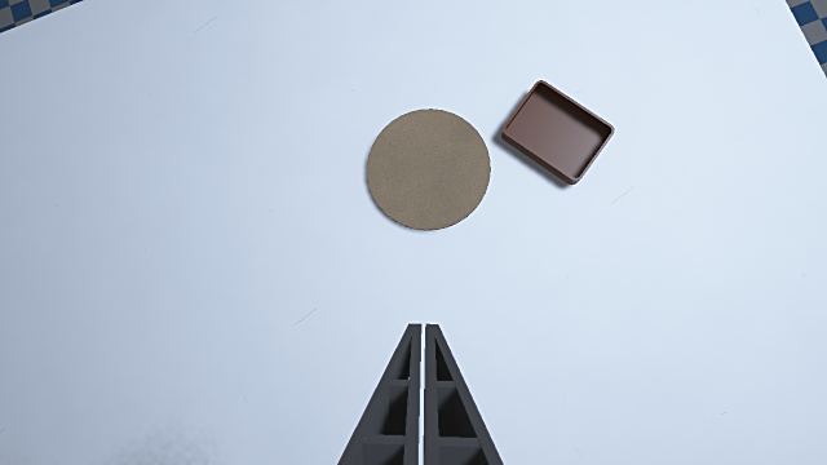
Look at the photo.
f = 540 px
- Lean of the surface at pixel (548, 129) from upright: 90°
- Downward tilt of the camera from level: 81°
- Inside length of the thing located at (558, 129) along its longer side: 6.0 centimetres
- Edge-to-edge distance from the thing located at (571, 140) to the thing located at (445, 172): 1.3 centimetres
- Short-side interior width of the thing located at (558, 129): 4.4 centimetres
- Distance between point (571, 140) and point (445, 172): 9.2 centimetres
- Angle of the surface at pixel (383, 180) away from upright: 90°
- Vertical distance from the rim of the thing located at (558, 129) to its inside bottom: 1.1 centimetres
